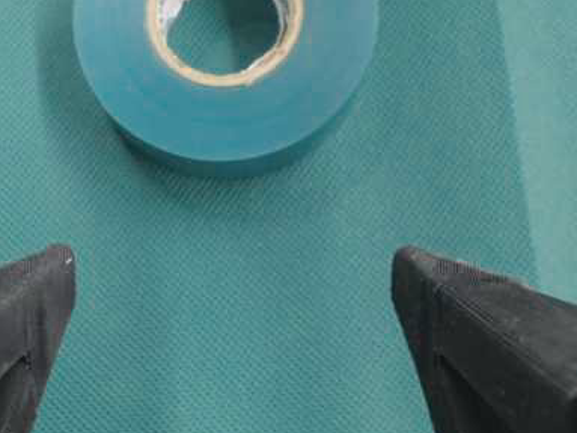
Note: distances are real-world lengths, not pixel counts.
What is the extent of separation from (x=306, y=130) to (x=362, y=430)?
0.232 feet

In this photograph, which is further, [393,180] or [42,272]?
[393,180]

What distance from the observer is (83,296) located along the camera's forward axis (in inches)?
9.02

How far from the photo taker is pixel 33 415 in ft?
0.471

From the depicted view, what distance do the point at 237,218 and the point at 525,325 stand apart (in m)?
0.122

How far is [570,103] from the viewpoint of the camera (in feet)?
0.798

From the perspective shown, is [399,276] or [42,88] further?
[42,88]

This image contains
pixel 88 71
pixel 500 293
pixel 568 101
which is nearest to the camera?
pixel 500 293

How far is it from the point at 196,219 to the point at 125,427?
5.3cm

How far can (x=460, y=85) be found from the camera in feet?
0.799

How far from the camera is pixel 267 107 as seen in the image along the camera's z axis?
22.2 cm

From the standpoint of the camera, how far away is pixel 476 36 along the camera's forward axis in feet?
0.808

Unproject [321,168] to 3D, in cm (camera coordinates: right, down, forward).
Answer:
(0.8, -1.2, 23.8)

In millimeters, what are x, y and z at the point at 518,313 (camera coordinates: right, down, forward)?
(29, 12, 125)

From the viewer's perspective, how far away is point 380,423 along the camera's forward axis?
225mm

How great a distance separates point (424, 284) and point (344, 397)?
3.24 inches

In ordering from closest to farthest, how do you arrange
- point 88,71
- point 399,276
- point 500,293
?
1. point 500,293
2. point 399,276
3. point 88,71

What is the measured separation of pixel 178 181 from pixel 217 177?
0.010m

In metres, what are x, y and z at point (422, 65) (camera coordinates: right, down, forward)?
(0.033, -0.038, 0.244)

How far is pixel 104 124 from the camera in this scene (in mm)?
239

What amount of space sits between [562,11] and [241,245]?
10.0 centimetres

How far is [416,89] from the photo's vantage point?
0.243m

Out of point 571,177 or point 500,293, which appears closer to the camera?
point 500,293
